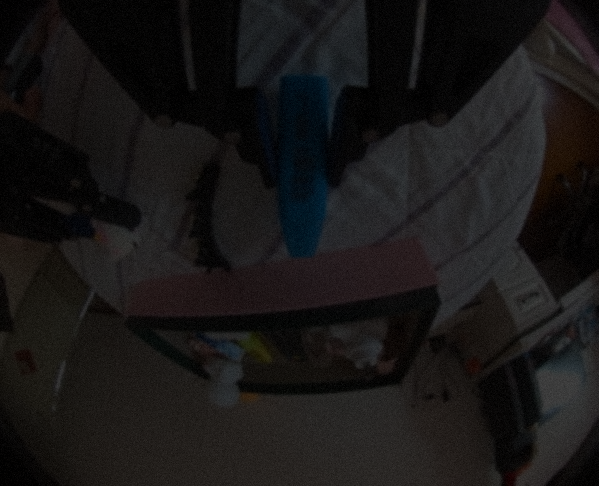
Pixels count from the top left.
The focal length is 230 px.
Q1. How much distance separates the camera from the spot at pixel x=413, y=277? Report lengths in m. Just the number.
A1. 0.138

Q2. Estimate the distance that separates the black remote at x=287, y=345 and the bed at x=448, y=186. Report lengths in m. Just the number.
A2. 0.222

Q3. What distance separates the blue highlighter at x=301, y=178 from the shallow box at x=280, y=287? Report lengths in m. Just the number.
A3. 0.084

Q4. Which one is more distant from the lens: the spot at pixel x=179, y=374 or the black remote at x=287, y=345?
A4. spot at pixel x=179, y=374

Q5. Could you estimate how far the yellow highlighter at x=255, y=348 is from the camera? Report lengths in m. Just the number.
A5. 0.258

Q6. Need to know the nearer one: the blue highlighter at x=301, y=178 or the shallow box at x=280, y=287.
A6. blue highlighter

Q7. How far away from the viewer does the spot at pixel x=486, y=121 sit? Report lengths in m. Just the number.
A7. 0.095

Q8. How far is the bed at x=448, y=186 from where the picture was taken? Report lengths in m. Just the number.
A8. 0.129

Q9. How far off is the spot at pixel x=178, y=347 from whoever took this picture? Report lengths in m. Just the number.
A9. 0.236

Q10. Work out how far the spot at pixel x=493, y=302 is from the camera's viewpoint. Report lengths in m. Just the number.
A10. 0.684

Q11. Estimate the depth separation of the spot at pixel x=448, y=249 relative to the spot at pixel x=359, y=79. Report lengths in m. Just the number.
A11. 0.075

